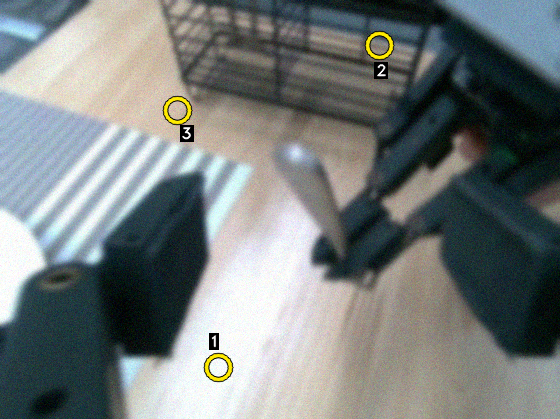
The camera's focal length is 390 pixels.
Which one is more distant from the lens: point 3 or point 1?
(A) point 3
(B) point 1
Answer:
A
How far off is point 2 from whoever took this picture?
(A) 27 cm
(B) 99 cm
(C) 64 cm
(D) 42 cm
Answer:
D
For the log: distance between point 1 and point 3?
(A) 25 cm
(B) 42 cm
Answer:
A
